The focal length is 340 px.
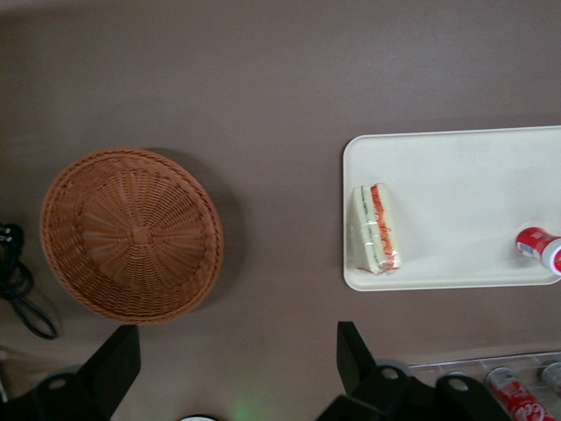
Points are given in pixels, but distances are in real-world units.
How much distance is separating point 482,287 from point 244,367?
1.513ft

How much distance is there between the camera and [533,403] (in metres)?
0.557

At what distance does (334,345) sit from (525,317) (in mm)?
345

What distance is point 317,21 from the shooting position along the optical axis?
500 mm

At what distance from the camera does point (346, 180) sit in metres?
0.555

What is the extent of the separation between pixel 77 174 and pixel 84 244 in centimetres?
13.0

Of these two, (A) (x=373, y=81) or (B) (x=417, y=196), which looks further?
(B) (x=417, y=196)

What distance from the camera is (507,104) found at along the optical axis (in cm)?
51.8

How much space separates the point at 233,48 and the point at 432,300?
538mm

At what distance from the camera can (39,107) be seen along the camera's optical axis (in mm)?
546

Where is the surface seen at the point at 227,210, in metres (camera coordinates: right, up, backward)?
(-0.094, 0.008, -0.577)

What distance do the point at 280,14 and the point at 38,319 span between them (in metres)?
0.694

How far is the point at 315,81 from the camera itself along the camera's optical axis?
52.0 cm

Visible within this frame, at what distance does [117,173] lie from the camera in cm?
55.1

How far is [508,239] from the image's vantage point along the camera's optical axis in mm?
569

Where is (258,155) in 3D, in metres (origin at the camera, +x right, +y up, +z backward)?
(-0.040, 0.096, -0.552)

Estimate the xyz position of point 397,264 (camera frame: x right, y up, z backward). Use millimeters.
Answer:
(164, -71, -485)

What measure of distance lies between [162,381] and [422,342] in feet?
1.665

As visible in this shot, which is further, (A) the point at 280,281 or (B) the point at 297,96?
(A) the point at 280,281

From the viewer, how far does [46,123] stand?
0.551m

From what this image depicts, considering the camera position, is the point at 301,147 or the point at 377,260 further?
the point at 301,147
